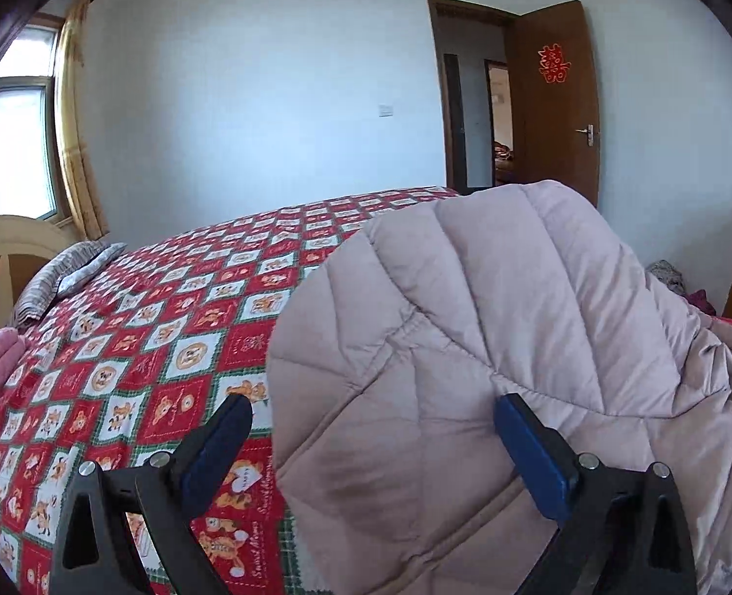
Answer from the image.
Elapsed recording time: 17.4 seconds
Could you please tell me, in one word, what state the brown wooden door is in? Open
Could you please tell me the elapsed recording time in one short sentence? The elapsed recording time is 17.4 seconds.
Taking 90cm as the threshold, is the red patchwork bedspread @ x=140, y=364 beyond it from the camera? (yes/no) no
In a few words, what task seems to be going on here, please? Handling a quilted garment or cover
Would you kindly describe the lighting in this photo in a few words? Daylight from a window
